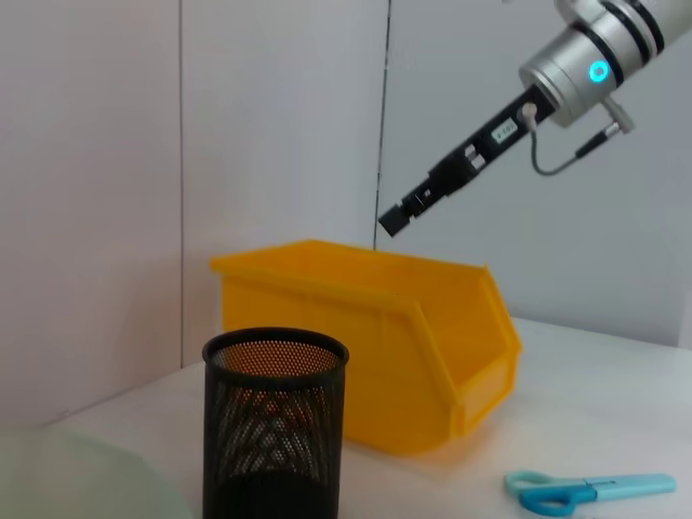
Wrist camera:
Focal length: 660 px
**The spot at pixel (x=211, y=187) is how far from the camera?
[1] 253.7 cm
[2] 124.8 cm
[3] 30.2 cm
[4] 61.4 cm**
[4]

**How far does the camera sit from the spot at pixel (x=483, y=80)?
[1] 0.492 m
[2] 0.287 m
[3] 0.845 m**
[3]

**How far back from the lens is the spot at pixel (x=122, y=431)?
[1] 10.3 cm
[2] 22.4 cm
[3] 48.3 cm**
[3]

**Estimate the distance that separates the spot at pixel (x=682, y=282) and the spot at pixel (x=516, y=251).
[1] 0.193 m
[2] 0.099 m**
[1]

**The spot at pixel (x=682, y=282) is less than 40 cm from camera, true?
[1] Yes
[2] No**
[2]

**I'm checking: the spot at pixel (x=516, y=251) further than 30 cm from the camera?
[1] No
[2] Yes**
[2]

